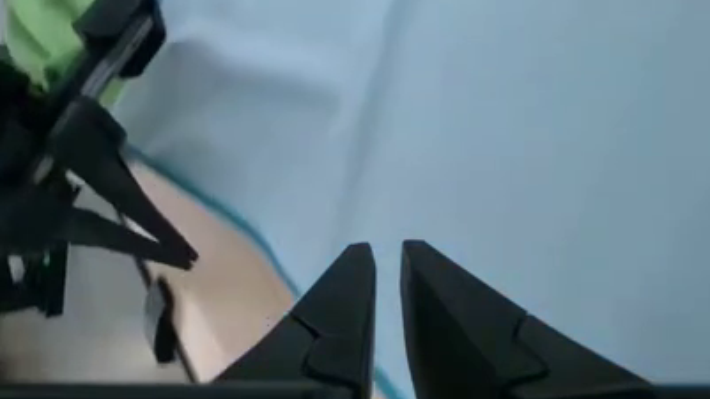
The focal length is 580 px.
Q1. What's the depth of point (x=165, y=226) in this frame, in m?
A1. 0.248 metres.

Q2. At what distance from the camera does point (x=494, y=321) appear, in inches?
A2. 2.9 inches.

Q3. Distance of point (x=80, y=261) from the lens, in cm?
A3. 59.5 centimetres.

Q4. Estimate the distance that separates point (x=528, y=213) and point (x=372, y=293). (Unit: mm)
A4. 78 millimetres.

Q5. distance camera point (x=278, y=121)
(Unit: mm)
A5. 245 millimetres.

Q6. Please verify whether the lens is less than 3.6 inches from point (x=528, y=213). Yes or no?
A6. No.

